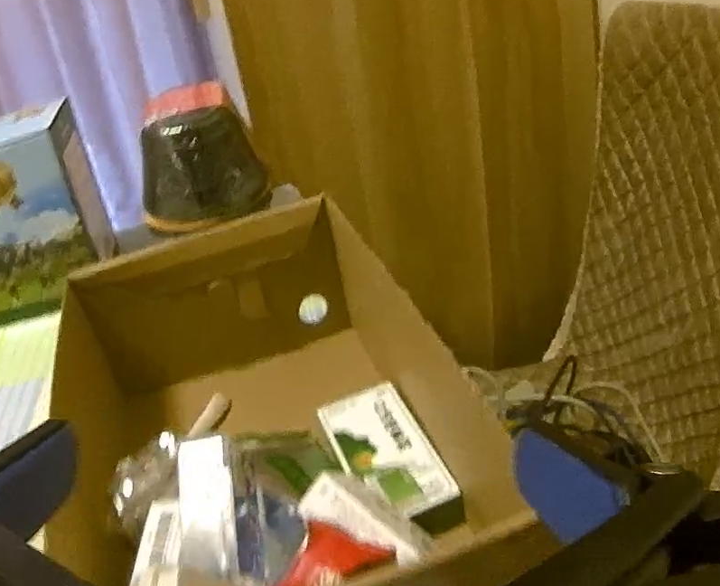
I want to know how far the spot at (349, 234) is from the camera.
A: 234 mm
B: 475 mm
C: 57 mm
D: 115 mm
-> B
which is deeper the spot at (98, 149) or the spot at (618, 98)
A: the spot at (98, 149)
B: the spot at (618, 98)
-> A
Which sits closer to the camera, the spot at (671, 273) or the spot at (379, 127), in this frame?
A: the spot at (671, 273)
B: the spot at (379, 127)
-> A
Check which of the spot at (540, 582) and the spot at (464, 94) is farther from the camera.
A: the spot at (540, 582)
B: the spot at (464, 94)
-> B
